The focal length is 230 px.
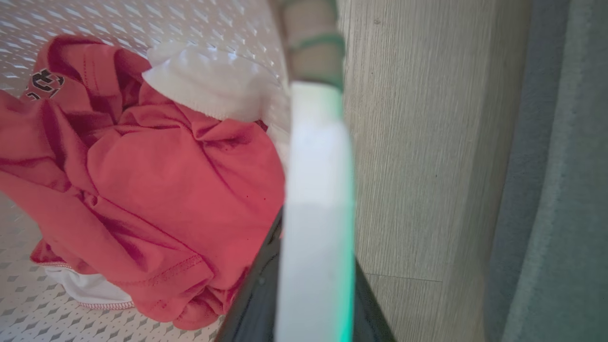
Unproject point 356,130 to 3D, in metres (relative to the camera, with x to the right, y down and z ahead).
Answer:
(0.057, -0.040, 0.249)

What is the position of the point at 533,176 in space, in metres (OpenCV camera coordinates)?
(0.135, 0.005, 0.134)

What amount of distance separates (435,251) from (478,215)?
5.4 centimetres

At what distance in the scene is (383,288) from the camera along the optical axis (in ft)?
0.833

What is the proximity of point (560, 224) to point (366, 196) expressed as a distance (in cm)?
15.4

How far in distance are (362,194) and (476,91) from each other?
0.147m

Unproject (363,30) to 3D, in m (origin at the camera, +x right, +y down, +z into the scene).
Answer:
(0.061, -0.141, 0.238)

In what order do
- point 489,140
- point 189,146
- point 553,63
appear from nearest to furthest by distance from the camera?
point 553,63
point 189,146
point 489,140

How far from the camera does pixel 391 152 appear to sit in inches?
9.52

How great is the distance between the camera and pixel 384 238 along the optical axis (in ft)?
0.818

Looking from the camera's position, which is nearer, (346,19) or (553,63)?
(553,63)

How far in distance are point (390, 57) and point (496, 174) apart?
154mm

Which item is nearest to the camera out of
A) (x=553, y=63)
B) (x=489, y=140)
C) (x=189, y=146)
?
(x=553, y=63)

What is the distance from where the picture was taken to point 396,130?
9.41 inches

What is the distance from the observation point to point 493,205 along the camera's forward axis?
22.6 centimetres

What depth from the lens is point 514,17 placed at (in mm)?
208

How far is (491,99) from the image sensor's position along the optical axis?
0.219 m

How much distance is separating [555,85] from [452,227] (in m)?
0.157

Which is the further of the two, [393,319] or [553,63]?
[393,319]

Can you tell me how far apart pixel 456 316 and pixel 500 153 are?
17.2 cm

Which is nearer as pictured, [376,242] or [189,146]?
[189,146]

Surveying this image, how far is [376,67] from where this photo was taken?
238 millimetres

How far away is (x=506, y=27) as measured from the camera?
0.691ft
